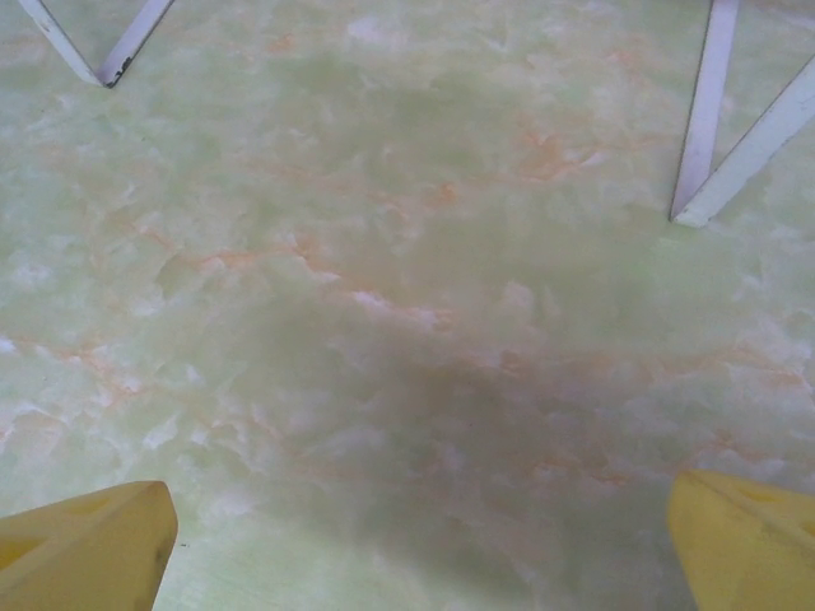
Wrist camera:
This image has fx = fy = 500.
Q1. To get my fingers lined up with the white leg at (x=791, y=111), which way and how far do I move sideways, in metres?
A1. 0.11 m right

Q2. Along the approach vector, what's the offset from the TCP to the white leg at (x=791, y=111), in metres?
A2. 0.08 m

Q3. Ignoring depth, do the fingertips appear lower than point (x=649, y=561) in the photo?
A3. no

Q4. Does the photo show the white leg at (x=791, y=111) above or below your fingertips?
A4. above

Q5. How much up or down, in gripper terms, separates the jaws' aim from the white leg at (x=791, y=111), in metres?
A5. 0.06 m up

